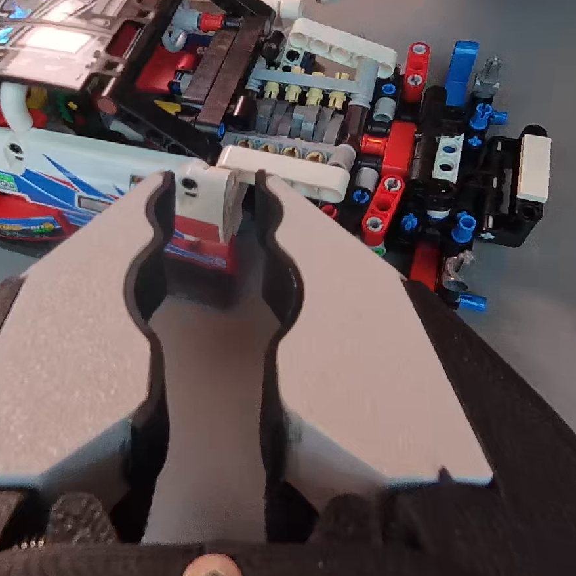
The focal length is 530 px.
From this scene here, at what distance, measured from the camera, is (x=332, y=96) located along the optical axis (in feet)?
0.605

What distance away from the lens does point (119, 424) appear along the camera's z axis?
69 millimetres

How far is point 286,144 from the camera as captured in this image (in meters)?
0.170

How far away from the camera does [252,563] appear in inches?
2.19

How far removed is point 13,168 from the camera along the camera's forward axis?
165 millimetres

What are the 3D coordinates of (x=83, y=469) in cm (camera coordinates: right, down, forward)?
(-2.6, 2.2, 6.6)

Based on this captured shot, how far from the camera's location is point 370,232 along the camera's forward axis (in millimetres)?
165

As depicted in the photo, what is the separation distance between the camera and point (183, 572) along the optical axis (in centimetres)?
5.4

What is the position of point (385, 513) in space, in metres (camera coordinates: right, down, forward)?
(0.011, 0.026, 0.069)

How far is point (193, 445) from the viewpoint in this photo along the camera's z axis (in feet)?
0.547

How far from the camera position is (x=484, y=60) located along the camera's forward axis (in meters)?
0.230

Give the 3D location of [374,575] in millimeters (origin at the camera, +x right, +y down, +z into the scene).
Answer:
(8, 27, 57)
